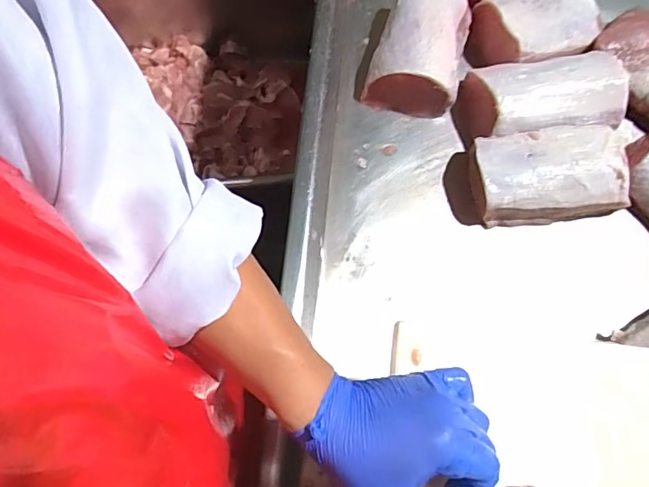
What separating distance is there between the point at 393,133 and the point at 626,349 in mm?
373

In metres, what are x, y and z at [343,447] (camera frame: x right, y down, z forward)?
(0.012, 0.124, 0.310)

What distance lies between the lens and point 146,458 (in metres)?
0.266

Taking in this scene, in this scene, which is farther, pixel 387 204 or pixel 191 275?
pixel 387 204

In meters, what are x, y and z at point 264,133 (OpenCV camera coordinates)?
(-0.162, -0.296, 1.366)

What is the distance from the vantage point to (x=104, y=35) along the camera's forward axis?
0.282 m

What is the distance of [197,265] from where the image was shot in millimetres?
307

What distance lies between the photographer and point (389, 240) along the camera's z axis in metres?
0.620

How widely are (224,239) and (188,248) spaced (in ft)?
0.073

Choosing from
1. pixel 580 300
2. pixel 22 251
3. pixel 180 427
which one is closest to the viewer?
pixel 22 251

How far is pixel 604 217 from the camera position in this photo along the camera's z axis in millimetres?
630

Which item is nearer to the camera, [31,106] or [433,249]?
[31,106]

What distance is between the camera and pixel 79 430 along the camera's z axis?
0.717 feet

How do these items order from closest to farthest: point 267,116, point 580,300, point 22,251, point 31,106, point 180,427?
point 22,251
point 31,106
point 180,427
point 580,300
point 267,116

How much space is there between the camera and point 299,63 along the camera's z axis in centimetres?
145.4

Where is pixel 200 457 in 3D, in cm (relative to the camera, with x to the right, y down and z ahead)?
(-8.1, 14.0, 33.4)

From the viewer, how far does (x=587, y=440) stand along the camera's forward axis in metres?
0.527

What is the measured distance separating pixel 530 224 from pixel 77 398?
0.551 meters

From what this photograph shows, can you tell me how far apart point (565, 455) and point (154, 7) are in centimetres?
138.3

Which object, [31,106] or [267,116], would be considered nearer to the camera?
[31,106]

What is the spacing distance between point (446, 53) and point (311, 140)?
0.646 feet

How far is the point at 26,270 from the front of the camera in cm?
19.6

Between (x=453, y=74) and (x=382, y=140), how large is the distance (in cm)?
12.0
